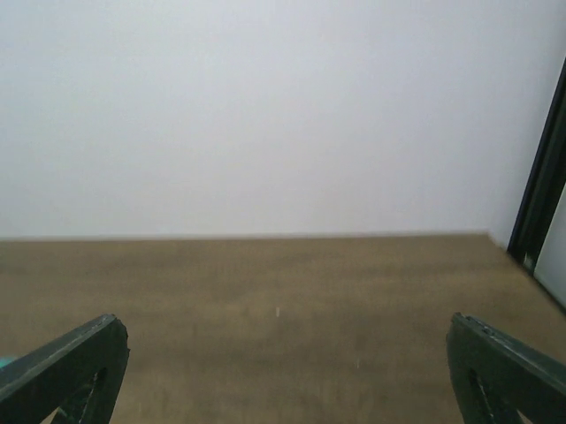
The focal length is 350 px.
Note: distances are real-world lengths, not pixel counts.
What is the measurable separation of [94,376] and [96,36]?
465 mm

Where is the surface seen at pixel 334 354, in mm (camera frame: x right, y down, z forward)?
(51, 137, 330)

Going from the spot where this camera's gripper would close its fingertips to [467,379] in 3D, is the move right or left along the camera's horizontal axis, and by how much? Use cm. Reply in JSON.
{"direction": "right", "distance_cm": 4.5}

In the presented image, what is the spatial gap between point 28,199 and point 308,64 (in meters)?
0.476

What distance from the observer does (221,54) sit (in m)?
0.425

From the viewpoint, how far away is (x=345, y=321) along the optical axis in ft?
1.208

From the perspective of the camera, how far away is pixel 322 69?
427mm

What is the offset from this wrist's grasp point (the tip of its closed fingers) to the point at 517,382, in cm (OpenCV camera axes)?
(4.5, 0.0, -2.7)

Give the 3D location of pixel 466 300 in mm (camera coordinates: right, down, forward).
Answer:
(209, 100, 385)

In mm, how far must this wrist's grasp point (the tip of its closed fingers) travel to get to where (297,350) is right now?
262

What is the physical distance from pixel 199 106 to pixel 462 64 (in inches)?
13.15

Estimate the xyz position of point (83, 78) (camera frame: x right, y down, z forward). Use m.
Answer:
(-0.259, -0.176, 0.448)

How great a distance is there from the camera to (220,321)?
37.8 cm

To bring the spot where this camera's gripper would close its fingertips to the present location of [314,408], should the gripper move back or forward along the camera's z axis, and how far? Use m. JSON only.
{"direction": "forward", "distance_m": 0.187}

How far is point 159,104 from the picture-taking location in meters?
0.458

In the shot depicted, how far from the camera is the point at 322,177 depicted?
49.4 cm

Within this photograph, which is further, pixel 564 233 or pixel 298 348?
pixel 564 233

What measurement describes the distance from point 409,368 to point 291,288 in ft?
0.524

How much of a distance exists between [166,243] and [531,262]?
1.780 ft

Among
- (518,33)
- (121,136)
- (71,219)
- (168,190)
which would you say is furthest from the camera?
(71,219)

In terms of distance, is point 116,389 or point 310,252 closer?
point 116,389

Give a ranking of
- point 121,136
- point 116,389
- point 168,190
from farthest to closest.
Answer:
1. point 168,190
2. point 121,136
3. point 116,389

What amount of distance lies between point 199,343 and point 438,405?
225 mm

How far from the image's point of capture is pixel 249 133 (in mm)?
470

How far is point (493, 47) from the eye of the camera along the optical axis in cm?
40.4

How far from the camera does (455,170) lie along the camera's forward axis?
1.565 ft

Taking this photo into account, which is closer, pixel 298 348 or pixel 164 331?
pixel 298 348
